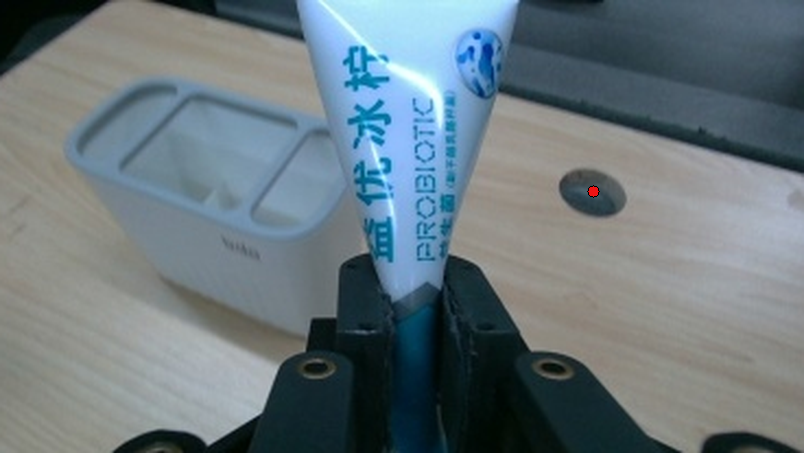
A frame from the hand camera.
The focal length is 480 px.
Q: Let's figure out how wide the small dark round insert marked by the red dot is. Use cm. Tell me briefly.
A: About 4.8 cm across.
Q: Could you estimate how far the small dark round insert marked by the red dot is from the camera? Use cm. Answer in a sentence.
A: That's 36.4 cm.
